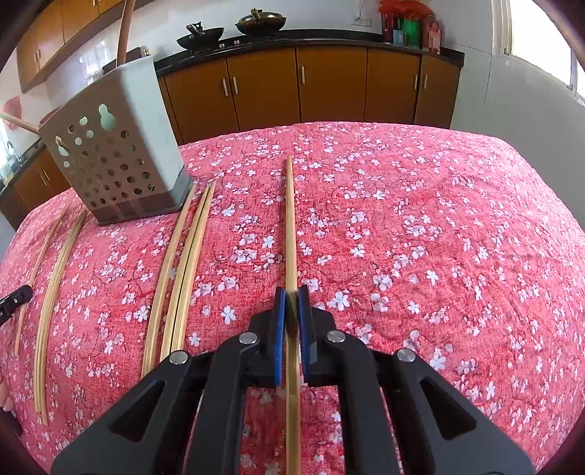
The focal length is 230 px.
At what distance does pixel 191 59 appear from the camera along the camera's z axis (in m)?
0.88

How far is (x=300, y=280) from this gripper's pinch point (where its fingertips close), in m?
0.01

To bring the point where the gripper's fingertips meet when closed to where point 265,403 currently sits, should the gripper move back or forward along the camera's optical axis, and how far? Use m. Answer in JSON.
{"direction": "back", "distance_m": 0.037}

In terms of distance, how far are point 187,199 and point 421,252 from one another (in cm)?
20.5

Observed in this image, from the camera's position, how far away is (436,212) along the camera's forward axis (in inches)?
6.80

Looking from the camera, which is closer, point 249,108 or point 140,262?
point 140,262

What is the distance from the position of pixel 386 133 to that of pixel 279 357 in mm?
317

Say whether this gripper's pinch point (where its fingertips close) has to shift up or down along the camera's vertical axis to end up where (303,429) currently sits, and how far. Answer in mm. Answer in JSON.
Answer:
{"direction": "down", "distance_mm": 58}

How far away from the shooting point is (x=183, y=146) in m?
0.29

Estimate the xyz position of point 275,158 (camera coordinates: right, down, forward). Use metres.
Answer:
(-0.019, -0.088, 0.240)

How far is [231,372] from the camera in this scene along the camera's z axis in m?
0.06

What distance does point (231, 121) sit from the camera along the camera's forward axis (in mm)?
1216

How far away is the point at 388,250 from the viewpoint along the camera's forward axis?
0.15 m

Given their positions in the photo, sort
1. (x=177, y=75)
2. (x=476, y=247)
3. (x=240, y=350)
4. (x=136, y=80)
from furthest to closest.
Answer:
(x=177, y=75)
(x=476, y=247)
(x=136, y=80)
(x=240, y=350)

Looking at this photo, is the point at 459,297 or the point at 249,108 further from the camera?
the point at 249,108

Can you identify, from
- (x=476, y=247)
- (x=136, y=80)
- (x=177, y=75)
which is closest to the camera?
(x=136, y=80)

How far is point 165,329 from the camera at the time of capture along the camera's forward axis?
4.61 inches

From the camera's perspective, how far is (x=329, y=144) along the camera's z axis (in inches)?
10.05

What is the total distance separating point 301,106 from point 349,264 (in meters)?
1.32

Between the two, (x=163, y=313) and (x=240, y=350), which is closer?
(x=240, y=350)

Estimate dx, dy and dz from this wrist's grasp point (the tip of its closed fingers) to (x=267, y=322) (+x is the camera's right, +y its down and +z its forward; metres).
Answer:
(-0.012, 0.000, -0.037)

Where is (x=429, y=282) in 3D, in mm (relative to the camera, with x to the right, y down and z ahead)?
(90, 30, 127)

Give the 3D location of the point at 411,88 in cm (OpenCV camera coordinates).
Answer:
(78.4, -97.8, 108.5)

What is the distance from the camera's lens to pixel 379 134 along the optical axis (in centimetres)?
27.8

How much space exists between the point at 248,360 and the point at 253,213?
13.0cm

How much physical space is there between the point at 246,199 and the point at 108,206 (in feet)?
0.51

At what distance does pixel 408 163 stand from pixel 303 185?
0.424 feet
